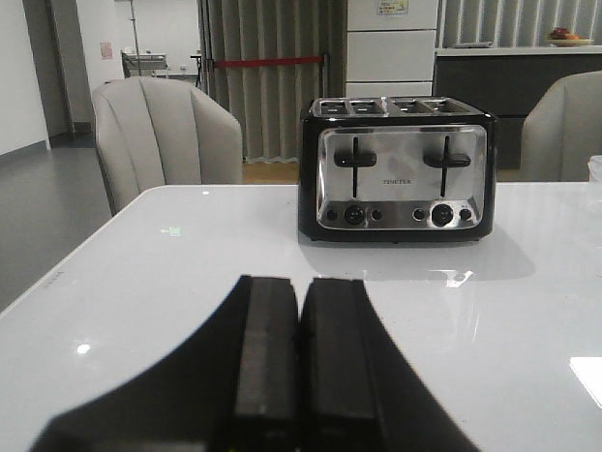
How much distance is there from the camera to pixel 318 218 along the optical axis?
636 mm

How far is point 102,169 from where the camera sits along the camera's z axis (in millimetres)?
1401

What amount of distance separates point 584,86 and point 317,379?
6.055ft

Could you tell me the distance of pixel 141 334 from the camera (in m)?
0.464

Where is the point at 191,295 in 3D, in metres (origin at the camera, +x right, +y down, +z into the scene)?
(-0.122, 0.077, 0.532)

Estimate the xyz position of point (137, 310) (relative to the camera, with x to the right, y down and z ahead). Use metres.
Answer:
(-0.171, 0.088, 0.505)

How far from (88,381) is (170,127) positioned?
1.254 m

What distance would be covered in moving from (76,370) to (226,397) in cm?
40.1

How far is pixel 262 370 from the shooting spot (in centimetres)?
8.3

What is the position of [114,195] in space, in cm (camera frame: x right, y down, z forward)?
(-55.5, -9.0, 142.0)

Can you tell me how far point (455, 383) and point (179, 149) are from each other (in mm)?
1338

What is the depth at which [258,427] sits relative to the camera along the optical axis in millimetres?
72

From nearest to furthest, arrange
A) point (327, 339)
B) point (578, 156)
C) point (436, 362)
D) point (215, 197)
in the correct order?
point (327, 339) → point (436, 362) → point (215, 197) → point (578, 156)

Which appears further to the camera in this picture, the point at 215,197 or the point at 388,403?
the point at 215,197

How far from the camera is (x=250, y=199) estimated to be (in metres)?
0.843

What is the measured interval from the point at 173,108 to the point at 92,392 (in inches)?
51.02

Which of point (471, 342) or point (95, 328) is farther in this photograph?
point (95, 328)

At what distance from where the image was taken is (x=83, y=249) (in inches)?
25.84

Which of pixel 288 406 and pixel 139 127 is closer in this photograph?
pixel 288 406

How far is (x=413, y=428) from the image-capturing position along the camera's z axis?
71 millimetres

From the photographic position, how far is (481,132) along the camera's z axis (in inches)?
23.26

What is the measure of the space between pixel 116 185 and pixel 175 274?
0.939 m

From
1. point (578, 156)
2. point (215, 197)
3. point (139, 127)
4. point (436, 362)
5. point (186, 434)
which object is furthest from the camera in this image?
point (578, 156)
